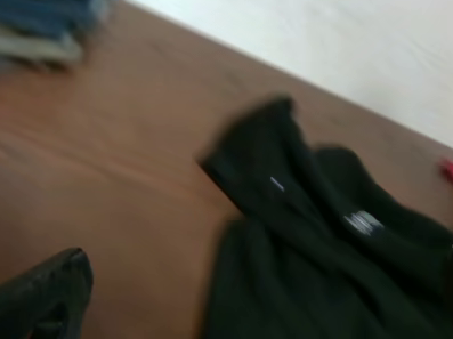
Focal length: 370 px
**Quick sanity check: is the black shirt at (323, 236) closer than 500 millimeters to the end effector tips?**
yes

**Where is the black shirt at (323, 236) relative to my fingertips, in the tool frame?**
right by 53 millimeters, down by 166 millimeters, forward by 198 millimeters

